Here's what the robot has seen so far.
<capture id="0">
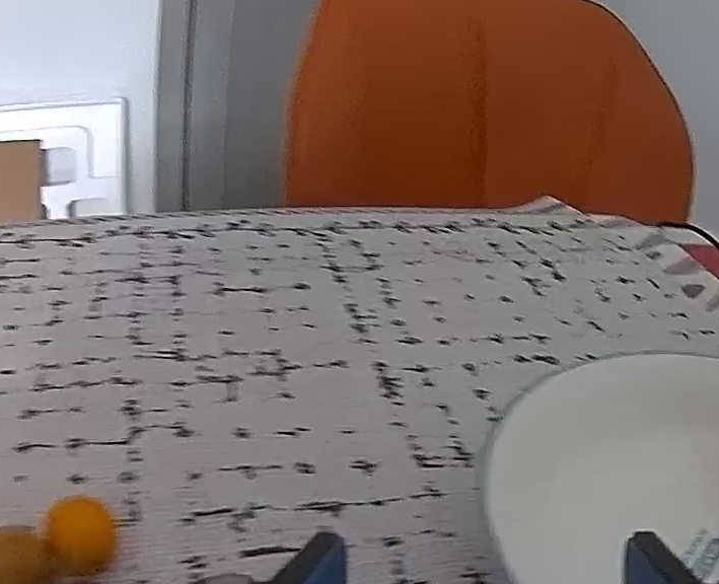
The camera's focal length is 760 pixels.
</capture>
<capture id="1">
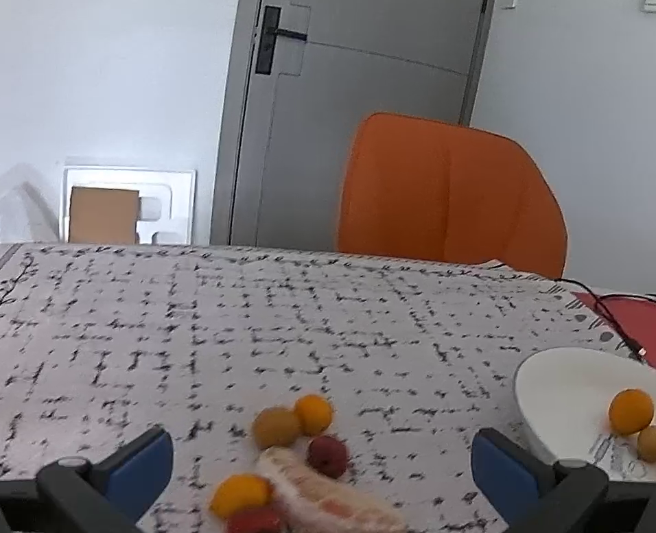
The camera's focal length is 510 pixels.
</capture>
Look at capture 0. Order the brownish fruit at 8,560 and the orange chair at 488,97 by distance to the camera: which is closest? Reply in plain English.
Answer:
Out of the brownish fruit at 8,560 and the orange chair at 488,97, closest to the camera is the brownish fruit.
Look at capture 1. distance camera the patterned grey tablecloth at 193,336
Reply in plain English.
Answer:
The camera is separated from the patterned grey tablecloth at 193,336 by 38.0 cm.
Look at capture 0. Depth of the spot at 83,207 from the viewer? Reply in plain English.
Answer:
The camera is separated from the spot at 83,207 by 163.3 cm.
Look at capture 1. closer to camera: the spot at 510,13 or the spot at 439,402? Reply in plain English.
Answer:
Out of the spot at 510,13 and the spot at 439,402, closest to the camera is the spot at 439,402.
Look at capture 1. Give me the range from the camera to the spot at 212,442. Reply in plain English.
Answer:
The z-distance from the camera to the spot at 212,442 is 27.9 cm.
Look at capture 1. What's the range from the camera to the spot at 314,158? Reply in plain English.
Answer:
The camera depth at the spot at 314,158 is 176.0 cm.
